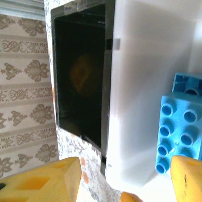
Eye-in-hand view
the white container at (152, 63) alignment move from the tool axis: 1.9 centimetres right, 4.7 centimetres up
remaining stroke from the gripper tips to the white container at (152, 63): 4.4 centimetres
